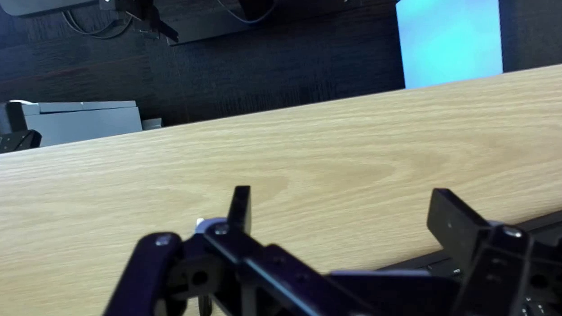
Q: what's the real distance the spot at pixel (277,20) to the spot at pixel (100,192)
[metres] Leave out the unit.
A: 0.862
Q: what's the real distance the spot at pixel (523,262) to the spot at pixel (73,68)
[metres] Leave out the unit.
A: 1.341
Q: what's the real distance the spot at pixel (346,205) to the spot at pixel (8,91)
[metres] Leave out the unit.
A: 1.302
Q: what depth is the spot at pixel (277,20) at
[metres] Leave out the unit.
A: 1.080
Q: Does the camera see the spot at pixel (100,192) from a shorter distance than the spot at pixel (8,91)?
A: Yes.
Q: Which is closest to the camera between the spot at pixel (523,262) and the spot at pixel (346,205)?
A: spot at pixel (523,262)
